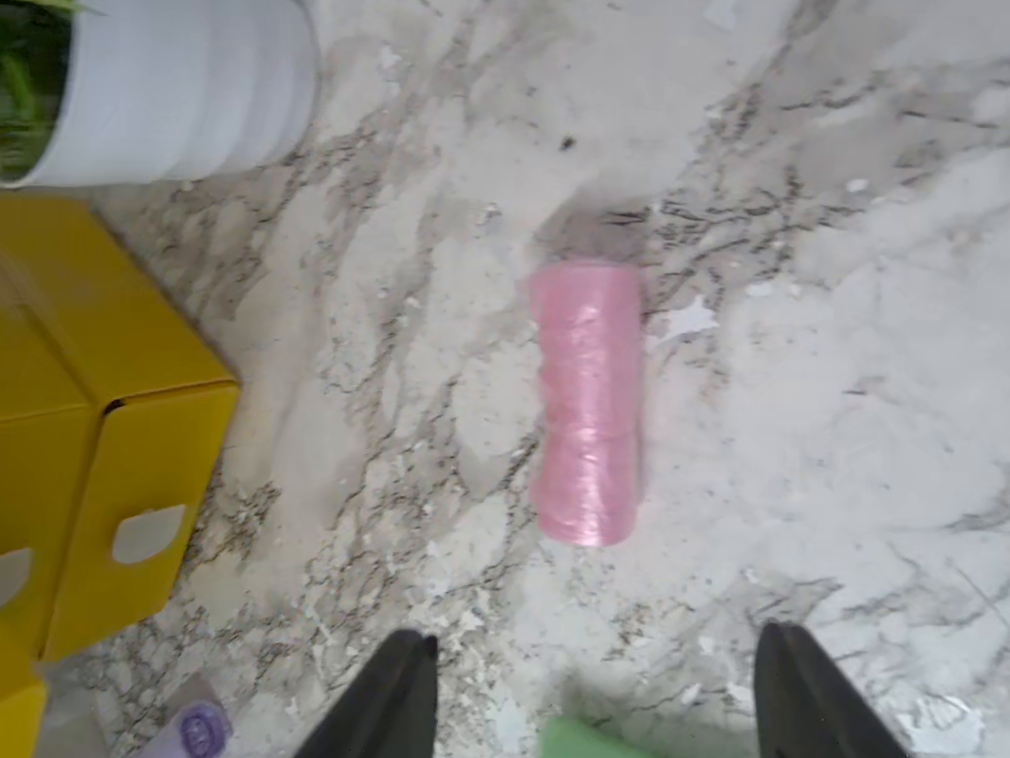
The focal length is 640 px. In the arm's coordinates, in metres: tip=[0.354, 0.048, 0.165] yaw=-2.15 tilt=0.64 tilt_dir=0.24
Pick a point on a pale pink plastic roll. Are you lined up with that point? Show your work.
Pale pink plastic roll: at (584, 294)
Where the gripper would land if lowered vertically: (790, 440)
Offset right in the image ~ -0.068 m
Offset up in the image ~ 0.050 m
Image right, in the arm's axes = (cos(yaw), sin(yaw)) = (cos(-2.15), sin(-2.15)) = (-0.547, -0.837)
Image up, in the arm's axes = (-sin(yaw), cos(yaw)) = (0.837, -0.547)
Move = offset right * image right + offset up * image up = -0.068 * (-0.547, -0.837) + 0.050 * (0.837, -0.547) = (0.079, 0.030) m
Target = tip + move = (0.354, 0.048) + (0.079, 0.030) = (0.433, 0.078) m
Distance to move = sqrt(0.079**2 + 0.030**2) = 0.085 m
Lined up (within 0.02 m)? 0.085 >= 0.02, so no
